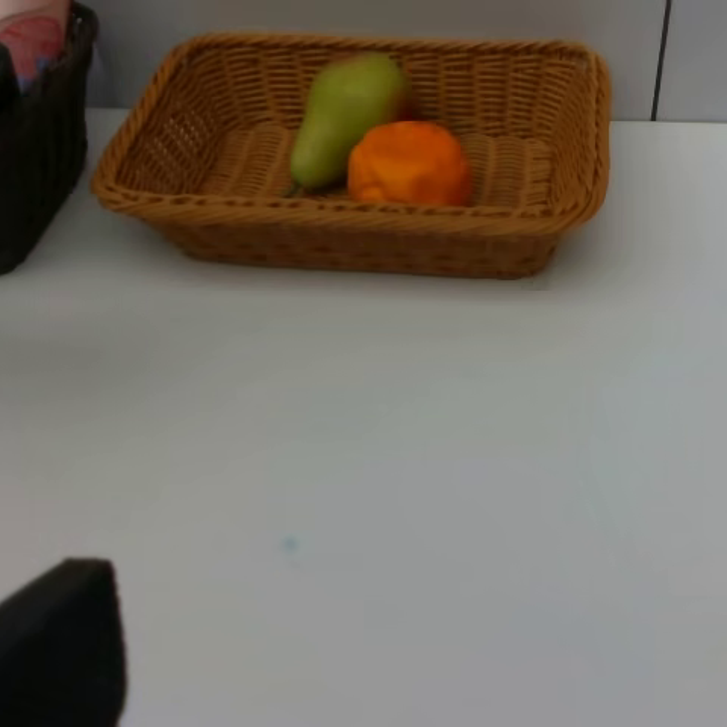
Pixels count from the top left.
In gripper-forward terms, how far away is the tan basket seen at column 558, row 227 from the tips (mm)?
387
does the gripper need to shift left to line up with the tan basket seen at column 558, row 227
no
